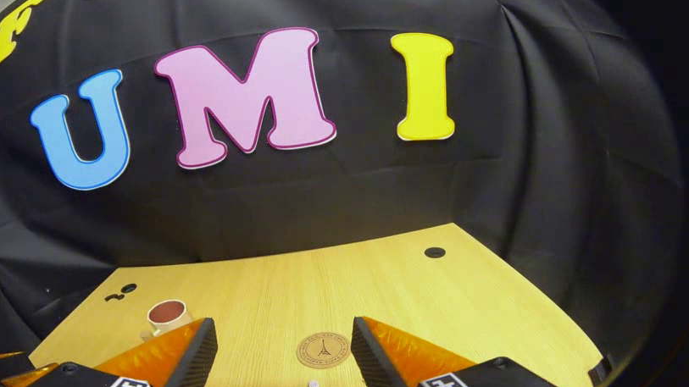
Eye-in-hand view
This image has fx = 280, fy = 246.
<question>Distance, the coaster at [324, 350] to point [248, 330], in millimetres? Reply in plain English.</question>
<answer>~155 millimeters</answer>
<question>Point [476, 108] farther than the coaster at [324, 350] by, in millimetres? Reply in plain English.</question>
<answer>Point [476, 108] is farther by 296 millimeters.</answer>
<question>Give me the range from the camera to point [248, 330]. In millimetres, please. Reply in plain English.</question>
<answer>I'd say 425 millimeters.</answer>
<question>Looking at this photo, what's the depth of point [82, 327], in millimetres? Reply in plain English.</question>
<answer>About 349 millimeters from the camera.</answer>
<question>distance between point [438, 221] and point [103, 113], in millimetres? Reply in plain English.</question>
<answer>Around 946 millimeters.</answer>
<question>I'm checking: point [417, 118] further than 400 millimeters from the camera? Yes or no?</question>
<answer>Yes</answer>
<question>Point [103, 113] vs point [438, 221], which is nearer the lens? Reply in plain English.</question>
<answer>The nearer one is point [103, 113].</answer>
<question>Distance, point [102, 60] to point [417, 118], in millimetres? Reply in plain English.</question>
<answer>About 774 millimeters apart.</answer>
